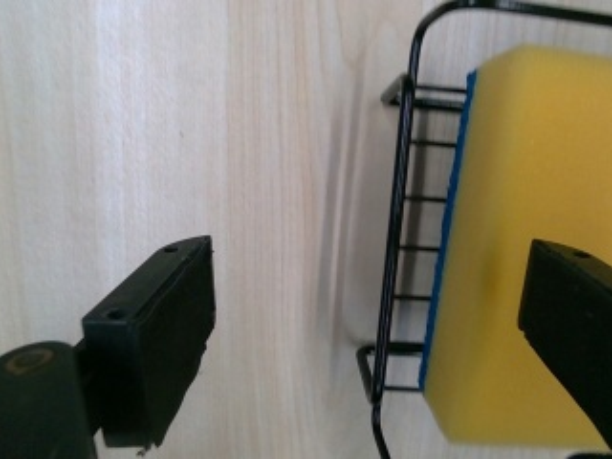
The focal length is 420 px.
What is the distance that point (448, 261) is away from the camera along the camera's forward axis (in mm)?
132

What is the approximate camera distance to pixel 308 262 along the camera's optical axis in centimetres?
17.8

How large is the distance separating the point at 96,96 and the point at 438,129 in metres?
0.136

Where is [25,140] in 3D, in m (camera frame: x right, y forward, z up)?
(-0.108, 0.165, 0.034)

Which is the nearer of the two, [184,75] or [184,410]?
[184,75]

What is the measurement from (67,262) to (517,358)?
170 millimetres

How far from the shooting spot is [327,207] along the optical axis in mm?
174

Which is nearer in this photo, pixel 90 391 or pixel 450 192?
pixel 90 391

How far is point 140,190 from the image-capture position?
17.0 cm

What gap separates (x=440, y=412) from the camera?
0.423 feet

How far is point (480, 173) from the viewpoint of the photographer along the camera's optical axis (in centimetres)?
11.5

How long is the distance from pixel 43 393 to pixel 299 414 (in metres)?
0.151

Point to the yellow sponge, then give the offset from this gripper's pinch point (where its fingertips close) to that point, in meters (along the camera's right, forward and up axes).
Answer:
(582,238), offset (0.059, -0.006, 0.004)

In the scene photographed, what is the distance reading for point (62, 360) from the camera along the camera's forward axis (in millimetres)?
63

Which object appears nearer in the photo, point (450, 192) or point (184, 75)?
point (450, 192)

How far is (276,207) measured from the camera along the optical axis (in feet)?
0.567

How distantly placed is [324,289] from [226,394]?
0.065 meters

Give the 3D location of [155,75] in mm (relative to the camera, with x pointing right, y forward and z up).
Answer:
(-57, 162, 59)
